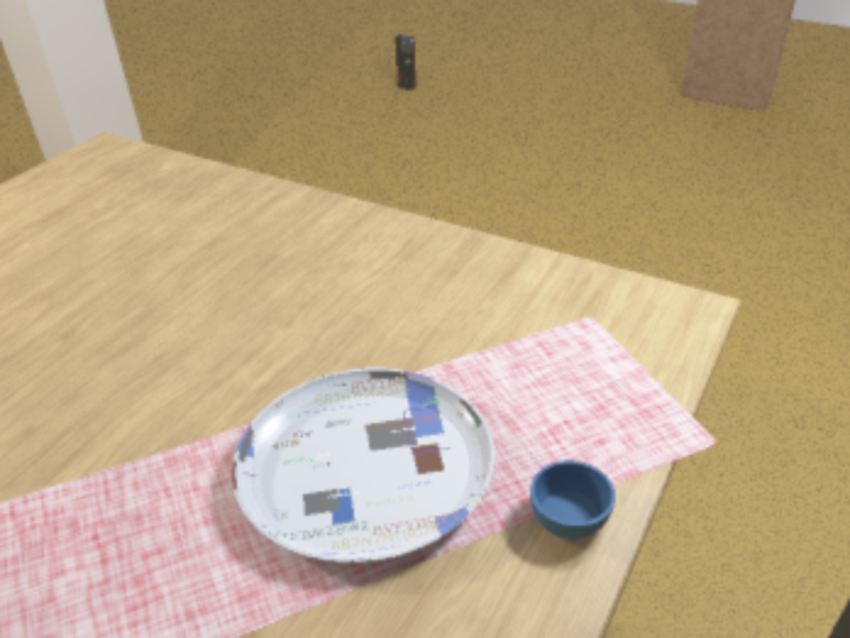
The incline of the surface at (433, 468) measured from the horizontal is 0 deg.
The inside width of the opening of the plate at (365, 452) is 23.0 cm.
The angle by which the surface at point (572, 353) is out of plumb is 90 deg.
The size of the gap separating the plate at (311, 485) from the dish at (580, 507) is 3.7 cm.
